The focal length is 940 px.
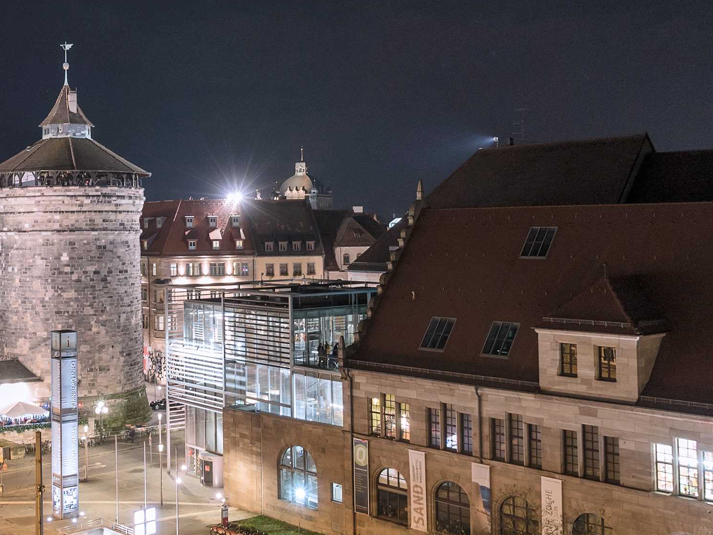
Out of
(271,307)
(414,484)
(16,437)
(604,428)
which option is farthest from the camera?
(16,437)

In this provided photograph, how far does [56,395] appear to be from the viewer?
5374 centimetres

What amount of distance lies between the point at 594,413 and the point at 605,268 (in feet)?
18.4

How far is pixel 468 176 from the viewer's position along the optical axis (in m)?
61.1

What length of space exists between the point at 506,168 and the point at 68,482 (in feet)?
105

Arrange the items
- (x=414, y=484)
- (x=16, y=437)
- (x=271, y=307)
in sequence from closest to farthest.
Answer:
(x=414, y=484) → (x=271, y=307) → (x=16, y=437)

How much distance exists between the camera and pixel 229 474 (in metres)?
54.0

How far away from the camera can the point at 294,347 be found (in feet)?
169

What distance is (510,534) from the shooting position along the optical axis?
1528 inches

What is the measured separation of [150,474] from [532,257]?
32328 millimetres

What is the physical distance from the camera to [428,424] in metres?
42.6

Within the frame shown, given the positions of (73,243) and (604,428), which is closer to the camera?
(604,428)

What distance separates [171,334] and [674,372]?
49547mm

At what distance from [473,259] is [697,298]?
39.0 ft

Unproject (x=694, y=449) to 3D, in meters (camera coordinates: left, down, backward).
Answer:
(-12.02, 6.48, -33.63)

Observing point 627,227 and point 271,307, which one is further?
point 271,307

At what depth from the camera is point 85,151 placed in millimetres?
76467

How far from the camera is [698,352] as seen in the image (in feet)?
115

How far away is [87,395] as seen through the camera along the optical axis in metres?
73.9

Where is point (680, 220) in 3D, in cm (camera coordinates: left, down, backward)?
(-1350, -198, -3934)

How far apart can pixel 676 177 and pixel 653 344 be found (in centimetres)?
1870

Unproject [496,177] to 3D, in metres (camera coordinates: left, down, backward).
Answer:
(-8.81, -5.68, -59.15)

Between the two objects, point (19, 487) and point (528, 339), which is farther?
point (19, 487)
